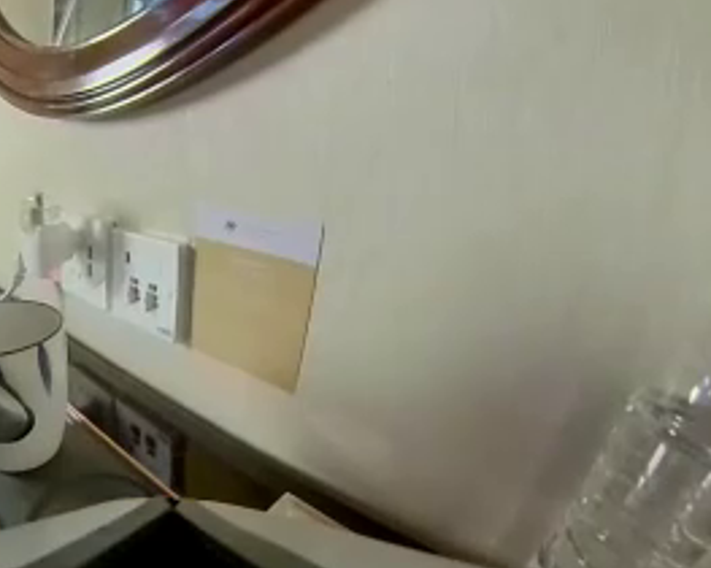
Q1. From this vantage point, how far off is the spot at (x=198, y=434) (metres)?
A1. 0.298 metres

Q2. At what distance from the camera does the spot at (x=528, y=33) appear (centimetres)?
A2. 19.2 centimetres

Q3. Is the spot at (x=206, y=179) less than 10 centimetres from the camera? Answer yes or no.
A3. no

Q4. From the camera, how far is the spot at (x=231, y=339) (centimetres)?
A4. 29.3 centimetres

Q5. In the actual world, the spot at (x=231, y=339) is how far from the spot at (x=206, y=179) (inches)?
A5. 4.7 inches

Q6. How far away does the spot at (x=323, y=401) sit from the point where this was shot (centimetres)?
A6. 27.4 centimetres

